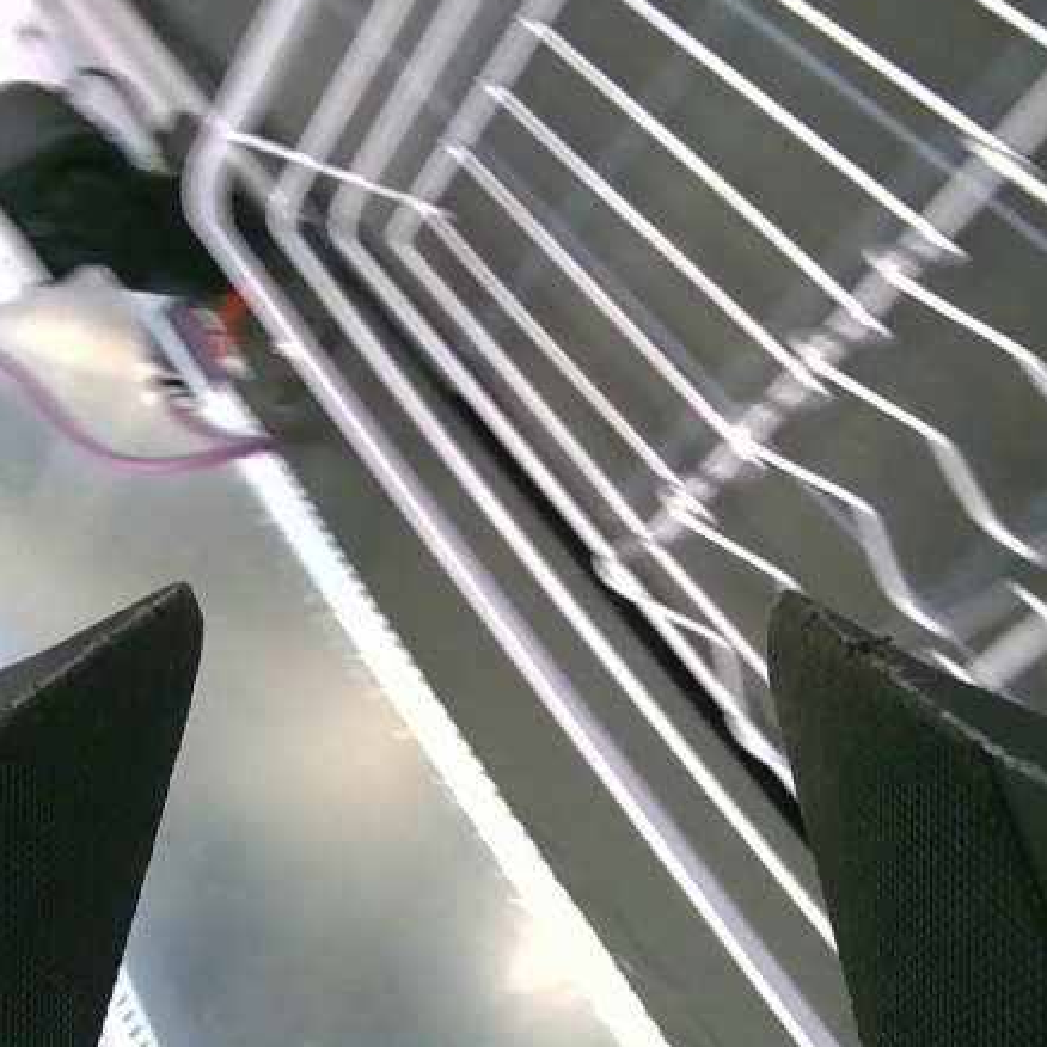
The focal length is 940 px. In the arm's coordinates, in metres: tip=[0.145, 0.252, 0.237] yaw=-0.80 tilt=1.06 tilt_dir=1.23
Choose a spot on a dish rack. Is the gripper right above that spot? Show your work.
Dish rack: at (821, 247)
Where the gripper would land: (885, 561)
Offset right in the image ≈ -0.021 m
Offset up in the image ≈ 0.112 m
Image right, in the arm's axes = (cos(yaw), sin(yaw)) = (cos(-0.80), sin(-0.80)) = (0.697, -0.717)
Image up, in the arm's axes = (-sin(yaw), cos(yaw)) = (0.717, 0.697)
Move = offset right * image right + offset up * image up = -0.021 * (0.697, -0.717) + 0.112 * (0.717, 0.697) = (0.066, 0.093) m
Target = tip + move = (0.145, 0.252) + (0.066, 0.093) = (0.211, 0.345) m
Distance to move = sqrt(0.066^2 + 0.093^2) = 0.114 m
Lined up (within 0.02 m)? 0.114 >= 0.02, so no
